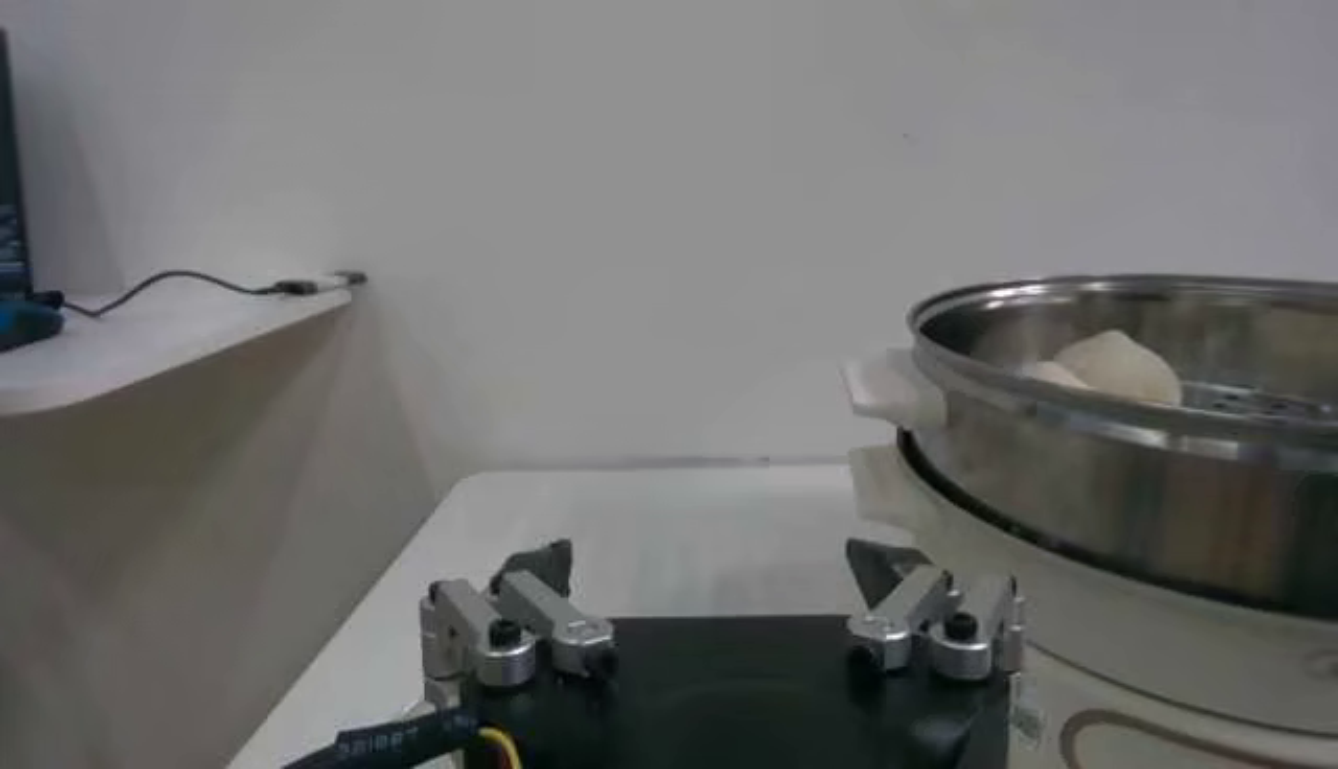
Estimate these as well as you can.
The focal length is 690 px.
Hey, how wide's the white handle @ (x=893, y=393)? ~0.040 m
